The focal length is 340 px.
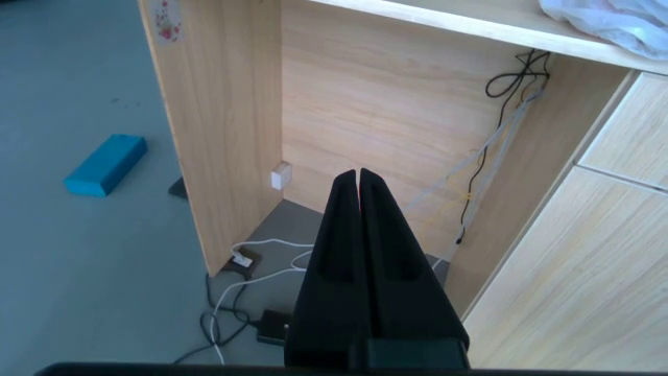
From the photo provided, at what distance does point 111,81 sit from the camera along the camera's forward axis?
195.7 centimetres

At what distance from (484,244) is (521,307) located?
0.582 ft

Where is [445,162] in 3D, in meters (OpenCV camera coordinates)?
(0.345, -0.099, 1.088)

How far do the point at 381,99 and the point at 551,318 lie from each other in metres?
0.70

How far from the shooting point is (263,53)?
989 millimetres

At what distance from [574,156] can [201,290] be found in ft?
3.61

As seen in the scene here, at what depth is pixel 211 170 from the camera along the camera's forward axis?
970 mm

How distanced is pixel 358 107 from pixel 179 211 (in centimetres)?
82.5

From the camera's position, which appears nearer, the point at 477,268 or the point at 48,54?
the point at 477,268

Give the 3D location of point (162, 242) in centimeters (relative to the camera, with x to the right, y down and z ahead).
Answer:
(-64.1, 18.1, 126.6)

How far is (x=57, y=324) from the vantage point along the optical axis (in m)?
1.04

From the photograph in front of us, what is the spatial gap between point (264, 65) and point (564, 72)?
754mm

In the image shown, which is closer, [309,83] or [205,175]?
[205,175]

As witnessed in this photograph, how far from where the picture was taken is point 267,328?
1052 millimetres

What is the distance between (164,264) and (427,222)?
3.120ft

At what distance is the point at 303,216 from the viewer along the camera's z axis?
1.41m

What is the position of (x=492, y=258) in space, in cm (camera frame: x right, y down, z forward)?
(31.7, 13.1, 70.0)

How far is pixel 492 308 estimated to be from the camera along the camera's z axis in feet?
2.30

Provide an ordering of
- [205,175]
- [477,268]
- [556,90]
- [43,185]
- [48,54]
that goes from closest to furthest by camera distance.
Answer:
[556,90] < [477,268] < [205,175] < [43,185] < [48,54]

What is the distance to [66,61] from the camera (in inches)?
82.14

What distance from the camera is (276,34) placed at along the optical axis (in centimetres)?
101.0

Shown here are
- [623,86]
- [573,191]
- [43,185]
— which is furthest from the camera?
[43,185]

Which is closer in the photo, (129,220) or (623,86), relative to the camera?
(623,86)
